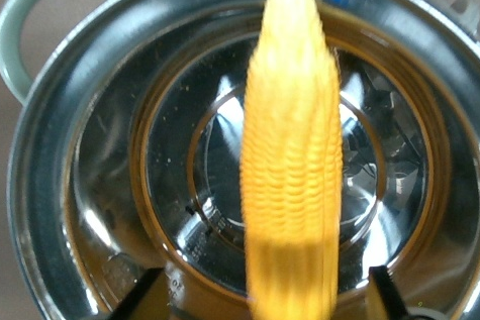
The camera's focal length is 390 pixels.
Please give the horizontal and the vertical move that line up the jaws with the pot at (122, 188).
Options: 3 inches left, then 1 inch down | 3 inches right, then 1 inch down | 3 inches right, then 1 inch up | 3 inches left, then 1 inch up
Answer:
3 inches left, then 1 inch up
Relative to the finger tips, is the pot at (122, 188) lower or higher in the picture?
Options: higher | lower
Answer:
higher
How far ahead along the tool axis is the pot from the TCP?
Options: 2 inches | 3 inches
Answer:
3 inches
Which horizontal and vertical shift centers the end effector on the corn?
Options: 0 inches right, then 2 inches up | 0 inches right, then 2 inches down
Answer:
0 inches right, then 2 inches up
